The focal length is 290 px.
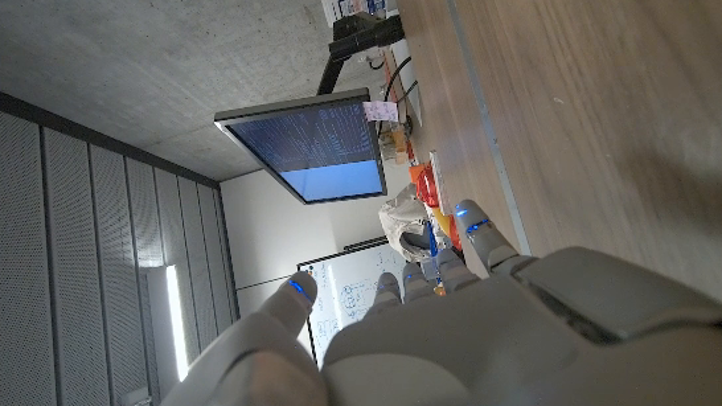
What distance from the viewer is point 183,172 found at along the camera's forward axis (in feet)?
7.130

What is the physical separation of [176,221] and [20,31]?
3.756 ft

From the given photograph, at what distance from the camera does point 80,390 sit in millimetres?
1259

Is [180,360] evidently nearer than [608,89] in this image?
No

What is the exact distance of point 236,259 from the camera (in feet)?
8.141

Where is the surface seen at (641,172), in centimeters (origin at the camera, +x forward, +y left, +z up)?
(11.8, -11.3, 1.1)

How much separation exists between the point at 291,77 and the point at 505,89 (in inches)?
58.63

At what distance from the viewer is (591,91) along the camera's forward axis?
0.449 feet

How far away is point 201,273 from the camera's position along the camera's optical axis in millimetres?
2105

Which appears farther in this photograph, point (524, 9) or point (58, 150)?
point (58, 150)

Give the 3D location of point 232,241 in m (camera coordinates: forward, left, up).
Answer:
(2.500, 1.105, -0.309)

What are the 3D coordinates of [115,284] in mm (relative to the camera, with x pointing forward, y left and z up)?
(1529, 1295, -402)

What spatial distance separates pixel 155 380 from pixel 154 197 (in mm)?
999

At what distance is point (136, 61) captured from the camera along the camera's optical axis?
1.277 metres

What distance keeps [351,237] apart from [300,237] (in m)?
0.426

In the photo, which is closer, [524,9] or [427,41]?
[524,9]

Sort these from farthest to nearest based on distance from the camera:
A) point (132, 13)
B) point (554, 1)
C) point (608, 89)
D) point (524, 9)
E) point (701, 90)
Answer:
point (132, 13), point (524, 9), point (554, 1), point (608, 89), point (701, 90)

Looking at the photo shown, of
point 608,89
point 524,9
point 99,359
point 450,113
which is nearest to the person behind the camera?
point 608,89

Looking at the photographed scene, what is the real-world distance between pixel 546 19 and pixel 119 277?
2.027m

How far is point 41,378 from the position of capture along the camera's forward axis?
115.4 centimetres

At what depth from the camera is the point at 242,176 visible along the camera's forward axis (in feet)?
8.393

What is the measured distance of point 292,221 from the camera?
2479 mm

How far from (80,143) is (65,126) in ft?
0.286
